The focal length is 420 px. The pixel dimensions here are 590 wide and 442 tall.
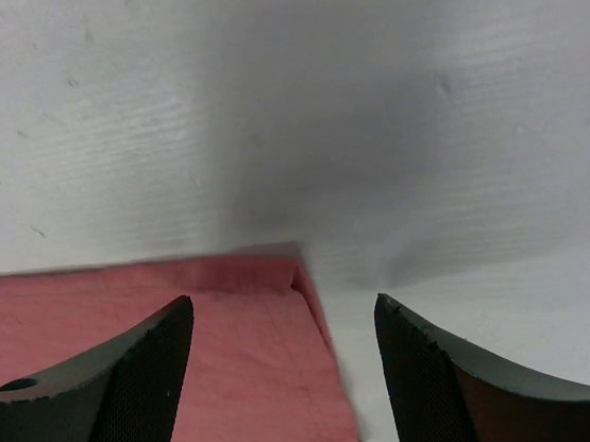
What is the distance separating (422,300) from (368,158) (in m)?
0.068

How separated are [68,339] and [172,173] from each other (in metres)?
0.117

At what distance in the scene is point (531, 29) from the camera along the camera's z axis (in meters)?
0.095

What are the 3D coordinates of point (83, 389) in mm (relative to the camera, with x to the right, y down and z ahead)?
(-35, 28, 67)

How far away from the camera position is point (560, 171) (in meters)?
0.118

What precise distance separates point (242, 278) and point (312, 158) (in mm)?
58

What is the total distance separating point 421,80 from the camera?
0.341 ft

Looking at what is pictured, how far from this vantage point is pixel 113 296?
0.167m

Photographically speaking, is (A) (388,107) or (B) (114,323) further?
(B) (114,323)

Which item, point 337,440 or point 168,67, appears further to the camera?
point 337,440

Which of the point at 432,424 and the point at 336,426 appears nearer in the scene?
the point at 432,424

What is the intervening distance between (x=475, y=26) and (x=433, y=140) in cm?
2.9

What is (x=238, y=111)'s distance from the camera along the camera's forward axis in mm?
112

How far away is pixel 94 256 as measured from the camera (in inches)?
6.08

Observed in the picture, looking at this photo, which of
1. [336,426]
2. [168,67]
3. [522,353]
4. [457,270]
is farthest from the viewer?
[336,426]

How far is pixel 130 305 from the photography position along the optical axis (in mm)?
170

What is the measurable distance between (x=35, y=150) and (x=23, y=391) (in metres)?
0.085

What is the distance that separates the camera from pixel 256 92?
4.27 inches

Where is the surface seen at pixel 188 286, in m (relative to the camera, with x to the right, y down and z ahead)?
(-0.041, 0.025, 0.160)

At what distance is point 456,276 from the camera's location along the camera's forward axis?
150 mm

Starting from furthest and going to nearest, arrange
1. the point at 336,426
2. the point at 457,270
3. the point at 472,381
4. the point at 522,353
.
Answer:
the point at 336,426
the point at 522,353
the point at 457,270
the point at 472,381

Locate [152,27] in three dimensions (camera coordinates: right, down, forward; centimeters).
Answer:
(-3.4, -4.6, 9.9)

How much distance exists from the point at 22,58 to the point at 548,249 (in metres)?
0.164
